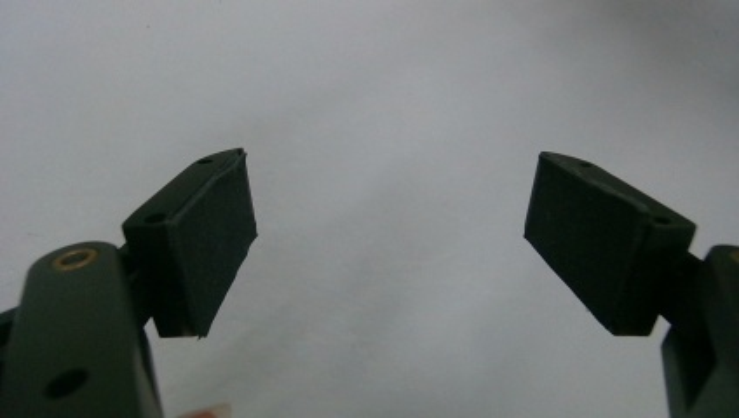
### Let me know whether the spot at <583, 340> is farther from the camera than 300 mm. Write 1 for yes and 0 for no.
0

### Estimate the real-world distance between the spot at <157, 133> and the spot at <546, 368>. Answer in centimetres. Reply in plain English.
Between the spot at <157, 133> and the spot at <546, 368>, the distance is 20.7 cm.

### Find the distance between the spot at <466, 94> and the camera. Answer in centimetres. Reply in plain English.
The spot at <466, 94> lies at roughly 22.1 cm from the camera.

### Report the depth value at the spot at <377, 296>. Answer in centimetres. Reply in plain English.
Looking through the camera, the spot at <377, 296> is about 16.2 cm away.

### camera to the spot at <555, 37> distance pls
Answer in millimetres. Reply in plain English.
Along the camera's viewing axis, the spot at <555, 37> is 256 mm out.

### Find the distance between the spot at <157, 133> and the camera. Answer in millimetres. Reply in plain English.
The z-distance from the camera to the spot at <157, 133> is 181 mm.

